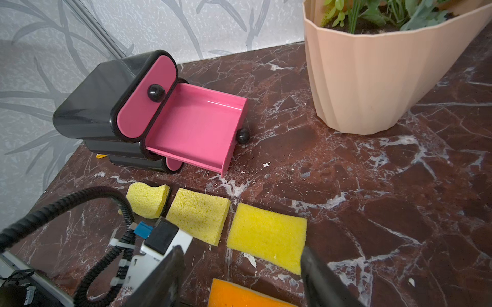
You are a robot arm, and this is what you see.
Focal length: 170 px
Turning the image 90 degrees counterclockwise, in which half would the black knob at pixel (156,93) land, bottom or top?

bottom

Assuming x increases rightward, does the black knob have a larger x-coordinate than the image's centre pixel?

no

